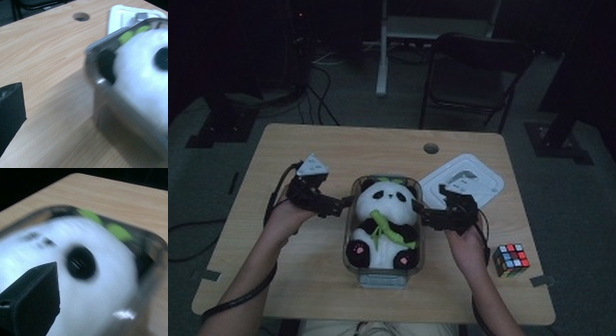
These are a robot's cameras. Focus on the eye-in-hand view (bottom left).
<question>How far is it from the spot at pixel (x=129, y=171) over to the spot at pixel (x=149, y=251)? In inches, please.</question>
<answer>Approximately 58.7 in.</answer>
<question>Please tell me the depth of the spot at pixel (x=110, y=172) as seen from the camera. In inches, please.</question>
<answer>Approximately 62.3 in.</answer>
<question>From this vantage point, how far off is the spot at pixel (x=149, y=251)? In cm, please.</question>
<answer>Approximately 16.7 cm.</answer>
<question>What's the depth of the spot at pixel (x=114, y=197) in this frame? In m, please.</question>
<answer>Approximately 0.511 m.</answer>
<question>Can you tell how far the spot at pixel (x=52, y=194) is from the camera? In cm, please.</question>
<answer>Approximately 59.4 cm.</answer>
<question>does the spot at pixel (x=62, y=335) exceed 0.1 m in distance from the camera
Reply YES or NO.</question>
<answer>YES.</answer>
